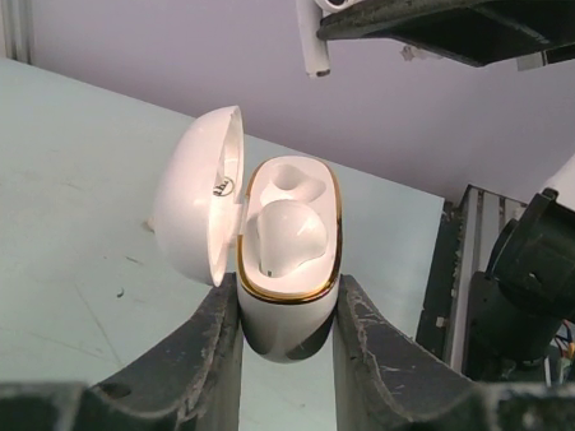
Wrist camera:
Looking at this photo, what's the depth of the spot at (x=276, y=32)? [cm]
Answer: 73.7
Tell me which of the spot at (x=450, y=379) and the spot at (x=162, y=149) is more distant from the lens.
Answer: spot at (x=162, y=149)
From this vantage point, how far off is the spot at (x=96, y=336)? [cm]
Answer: 43.0
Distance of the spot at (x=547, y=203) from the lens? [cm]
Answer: 41.3
